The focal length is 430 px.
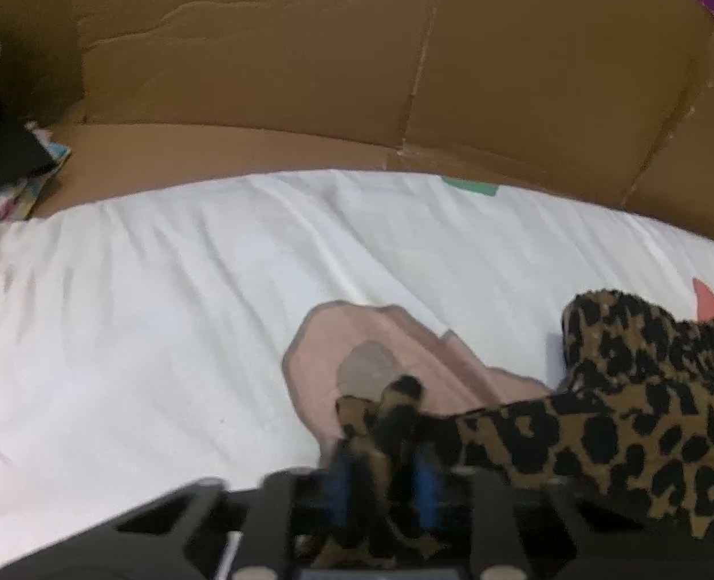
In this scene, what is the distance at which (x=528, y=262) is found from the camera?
0.220m

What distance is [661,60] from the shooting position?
227mm

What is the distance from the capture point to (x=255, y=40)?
22.9 centimetres

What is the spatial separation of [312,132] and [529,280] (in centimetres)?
17.6

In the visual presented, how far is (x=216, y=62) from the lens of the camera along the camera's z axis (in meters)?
0.242

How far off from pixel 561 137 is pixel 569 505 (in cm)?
31.6

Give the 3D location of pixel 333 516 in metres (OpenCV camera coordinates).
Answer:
(-0.006, 0.051, 0.084)

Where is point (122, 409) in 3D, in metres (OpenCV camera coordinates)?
(-0.089, 0.043, 0.134)

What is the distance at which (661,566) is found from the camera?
41mm

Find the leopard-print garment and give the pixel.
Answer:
[670, 437]

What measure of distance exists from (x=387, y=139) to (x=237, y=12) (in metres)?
0.140

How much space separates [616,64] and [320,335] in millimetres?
299

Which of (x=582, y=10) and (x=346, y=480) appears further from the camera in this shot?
(x=582, y=10)

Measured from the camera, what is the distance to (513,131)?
0.295 m

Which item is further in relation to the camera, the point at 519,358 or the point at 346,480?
the point at 519,358

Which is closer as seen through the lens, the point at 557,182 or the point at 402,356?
the point at 402,356

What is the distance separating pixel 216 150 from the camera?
0.259m

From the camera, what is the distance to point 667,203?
0.324 meters
